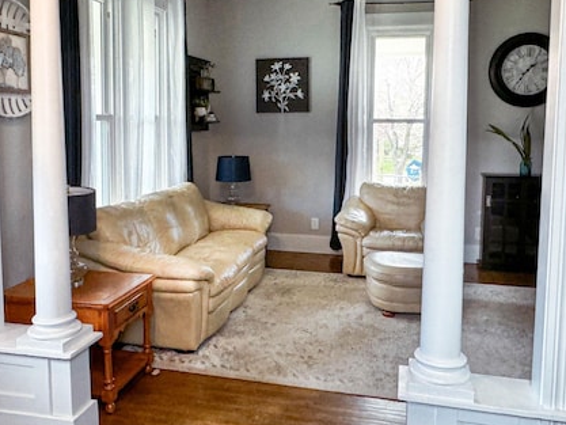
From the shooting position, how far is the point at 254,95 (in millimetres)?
5889

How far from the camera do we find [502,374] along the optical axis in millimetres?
3182

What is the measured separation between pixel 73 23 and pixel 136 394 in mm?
2214

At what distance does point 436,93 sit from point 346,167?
3.75 metres

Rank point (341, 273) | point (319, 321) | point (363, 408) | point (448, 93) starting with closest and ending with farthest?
point (448, 93) → point (363, 408) → point (319, 321) → point (341, 273)

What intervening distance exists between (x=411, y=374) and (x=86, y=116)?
8.13ft

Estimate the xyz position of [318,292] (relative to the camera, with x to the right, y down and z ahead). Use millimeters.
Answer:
(298, 674, 4585)

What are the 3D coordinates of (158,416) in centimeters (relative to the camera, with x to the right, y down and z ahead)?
(-62, 101, 271)

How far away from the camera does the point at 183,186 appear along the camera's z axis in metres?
4.78

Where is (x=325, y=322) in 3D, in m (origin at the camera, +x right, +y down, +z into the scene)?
(0.30, 0.79, 3.93)

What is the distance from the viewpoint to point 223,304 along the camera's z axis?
368 centimetres

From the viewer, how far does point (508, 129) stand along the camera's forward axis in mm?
5445

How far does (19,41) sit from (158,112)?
5.85ft

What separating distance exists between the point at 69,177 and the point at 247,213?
6.57 feet

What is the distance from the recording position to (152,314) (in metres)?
3.32

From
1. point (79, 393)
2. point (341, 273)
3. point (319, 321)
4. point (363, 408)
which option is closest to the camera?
point (79, 393)

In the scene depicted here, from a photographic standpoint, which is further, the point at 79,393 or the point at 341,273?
the point at 341,273

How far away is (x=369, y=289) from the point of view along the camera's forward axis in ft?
13.9

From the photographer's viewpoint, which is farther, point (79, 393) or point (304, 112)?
point (304, 112)

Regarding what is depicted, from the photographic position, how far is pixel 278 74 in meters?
5.77

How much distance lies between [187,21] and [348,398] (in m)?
3.89

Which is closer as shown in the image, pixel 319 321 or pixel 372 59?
pixel 319 321

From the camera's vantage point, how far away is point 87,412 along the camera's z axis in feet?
7.96
